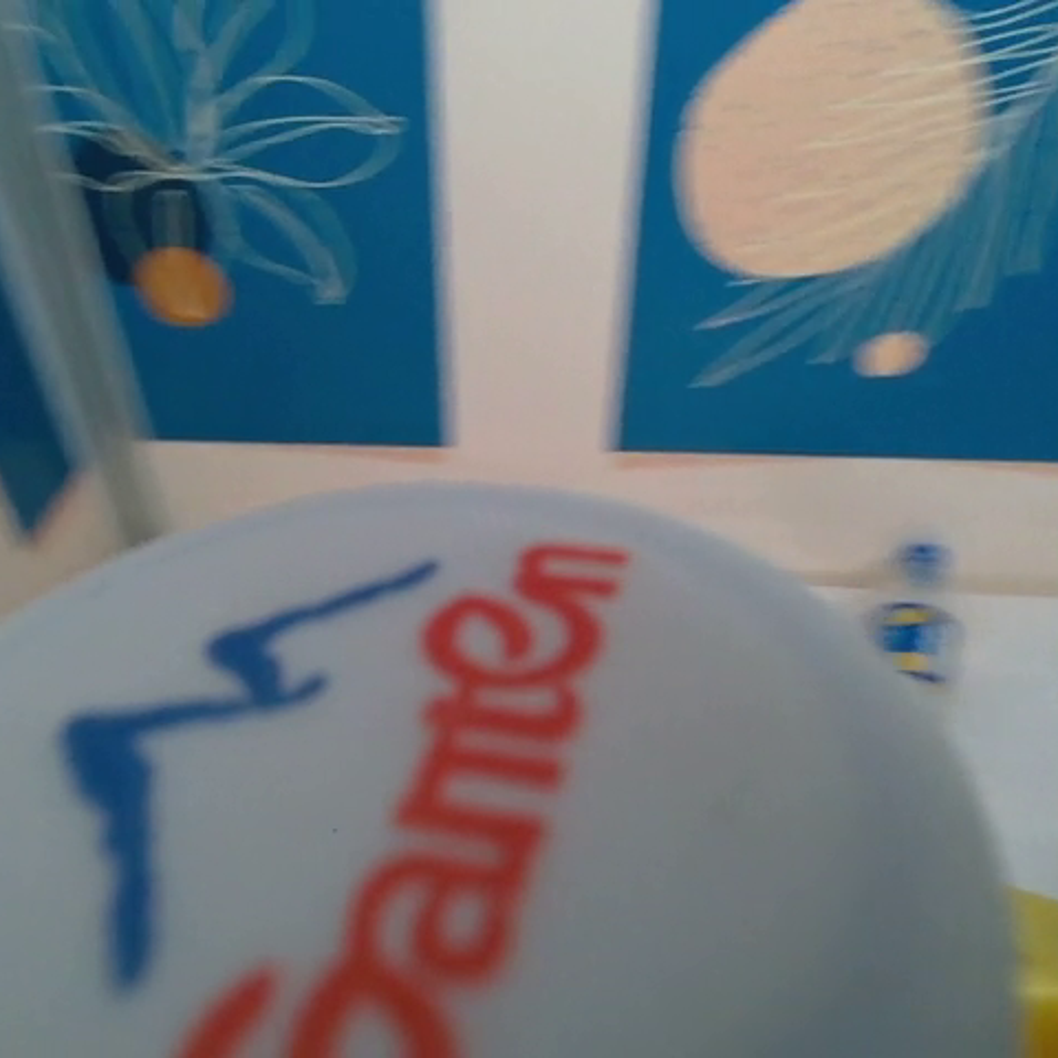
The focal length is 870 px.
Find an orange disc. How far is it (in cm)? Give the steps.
Location: (184, 287)
Edges: (137, 286), (230, 286)
Apparent size = 230 − 137 = 93 px
Physical size ≈ 6.8 cm
Distance = focal length × physical size ÷ apparent size = 870 × 6.8 ÷ 93 = 63.6 cm
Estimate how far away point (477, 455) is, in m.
0.688
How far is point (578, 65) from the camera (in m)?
0.503
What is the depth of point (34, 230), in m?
0.574
